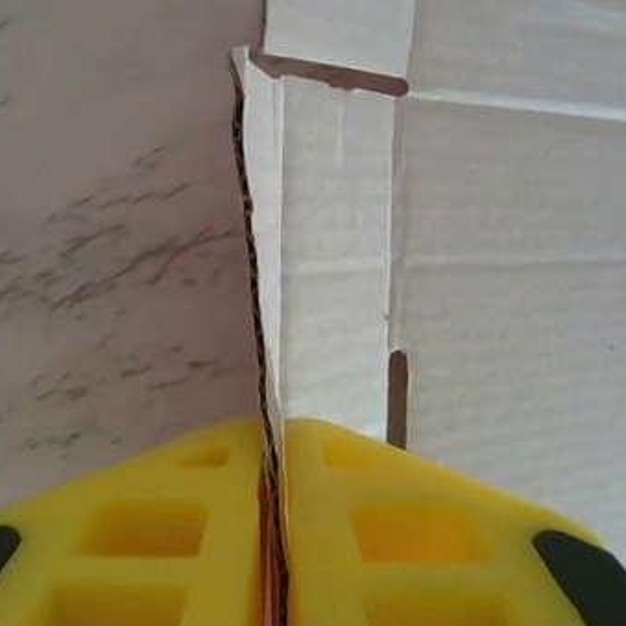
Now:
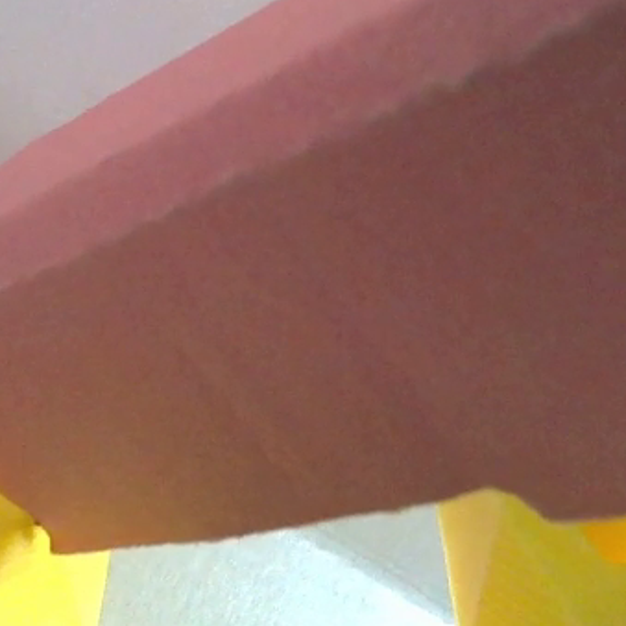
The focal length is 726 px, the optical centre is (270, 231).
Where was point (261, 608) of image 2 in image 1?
out of view
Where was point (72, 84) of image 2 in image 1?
out of view
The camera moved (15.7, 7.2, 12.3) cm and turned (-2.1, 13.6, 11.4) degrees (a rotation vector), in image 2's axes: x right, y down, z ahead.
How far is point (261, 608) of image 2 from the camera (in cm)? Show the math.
Same point in image 1: out of view, so can't triangulate
Estimated depth ≈ 14.3 cm
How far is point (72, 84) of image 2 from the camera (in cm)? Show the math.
Same point in image 1: out of view, so can't triangulate
Estimated depth ≈ 12.5 cm
